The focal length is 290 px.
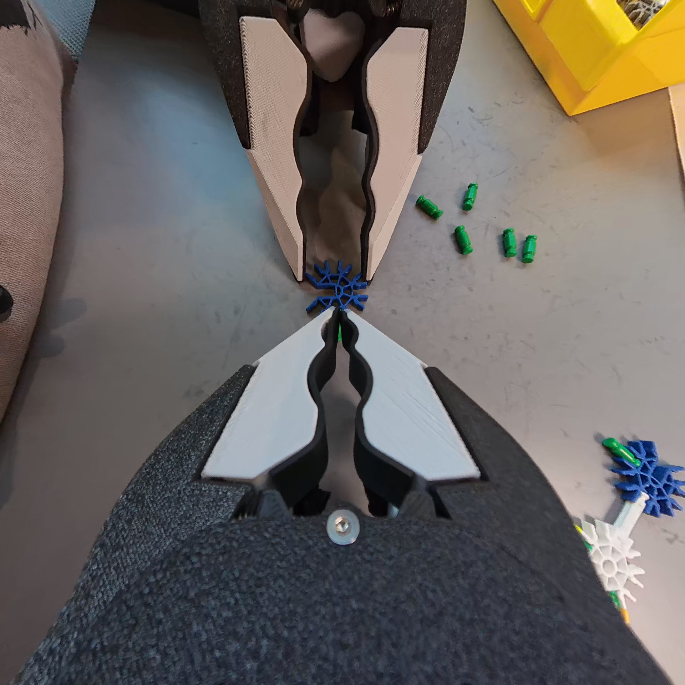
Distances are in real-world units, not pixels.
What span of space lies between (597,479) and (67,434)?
0.275 meters

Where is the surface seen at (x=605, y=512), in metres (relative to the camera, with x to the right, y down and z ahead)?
(0.141, 0.091, 0.153)

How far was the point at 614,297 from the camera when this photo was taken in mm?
181

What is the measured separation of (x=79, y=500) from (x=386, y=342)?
6.33 inches

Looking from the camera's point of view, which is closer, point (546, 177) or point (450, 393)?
point (450, 393)

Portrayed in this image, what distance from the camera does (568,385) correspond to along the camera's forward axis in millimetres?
167

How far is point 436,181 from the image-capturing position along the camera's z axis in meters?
0.189

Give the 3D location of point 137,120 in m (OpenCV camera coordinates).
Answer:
(-0.128, -0.139, 0.180)

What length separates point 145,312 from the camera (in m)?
0.156

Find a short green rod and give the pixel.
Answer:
(340,333)

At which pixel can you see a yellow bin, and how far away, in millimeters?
(593, 55), 169 millimeters

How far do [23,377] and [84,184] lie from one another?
113 millimetres

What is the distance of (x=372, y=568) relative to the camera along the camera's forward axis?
0.153 feet

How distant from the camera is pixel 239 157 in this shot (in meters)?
0.181

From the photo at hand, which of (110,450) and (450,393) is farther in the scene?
(110,450)

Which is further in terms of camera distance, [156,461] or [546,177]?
[546,177]

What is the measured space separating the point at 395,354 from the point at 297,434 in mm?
47

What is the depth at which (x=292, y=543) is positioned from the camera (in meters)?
0.049

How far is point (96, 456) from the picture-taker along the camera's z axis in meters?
0.139

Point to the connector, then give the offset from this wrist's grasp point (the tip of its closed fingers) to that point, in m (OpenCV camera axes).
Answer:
[337,291], offset (-0.003, -0.015, 0.011)
